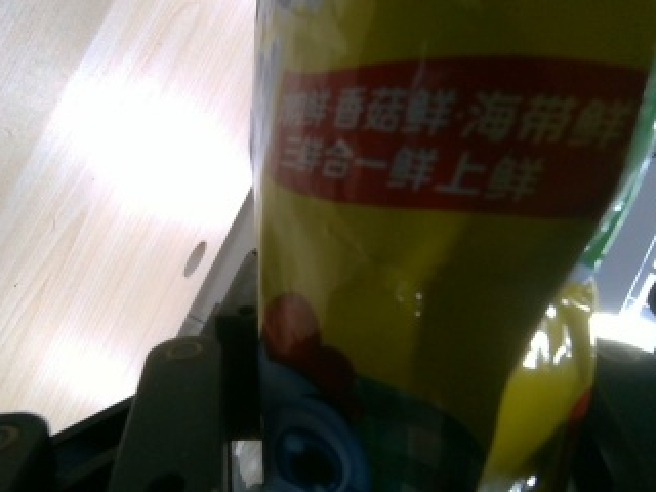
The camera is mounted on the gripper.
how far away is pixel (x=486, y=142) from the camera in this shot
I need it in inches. 2.0 in
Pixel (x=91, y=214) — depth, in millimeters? 288 mm
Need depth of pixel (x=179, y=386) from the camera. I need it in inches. 2.6 in
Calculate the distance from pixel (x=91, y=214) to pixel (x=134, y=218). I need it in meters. 0.059 m
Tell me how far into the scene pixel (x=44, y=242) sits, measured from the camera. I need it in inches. 10.0 in
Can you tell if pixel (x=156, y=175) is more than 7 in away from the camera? Yes
